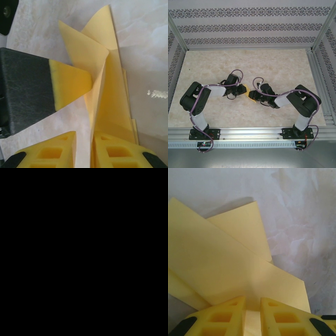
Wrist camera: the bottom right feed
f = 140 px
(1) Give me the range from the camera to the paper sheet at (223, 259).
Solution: 78 mm
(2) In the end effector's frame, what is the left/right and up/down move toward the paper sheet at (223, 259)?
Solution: left 17 mm and up 35 mm
